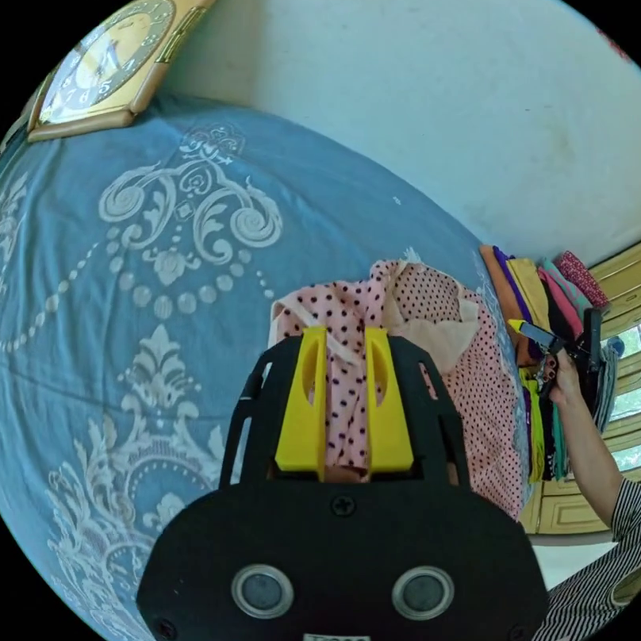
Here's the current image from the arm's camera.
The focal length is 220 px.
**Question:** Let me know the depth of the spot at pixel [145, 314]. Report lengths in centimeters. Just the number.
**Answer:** 24

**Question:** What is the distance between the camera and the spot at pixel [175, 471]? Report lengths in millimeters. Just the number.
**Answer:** 193

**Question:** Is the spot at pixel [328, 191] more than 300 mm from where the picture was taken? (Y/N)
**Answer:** Y

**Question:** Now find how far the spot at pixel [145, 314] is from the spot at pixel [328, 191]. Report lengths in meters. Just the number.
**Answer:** 0.45

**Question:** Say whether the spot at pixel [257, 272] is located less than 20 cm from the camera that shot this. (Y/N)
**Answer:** N

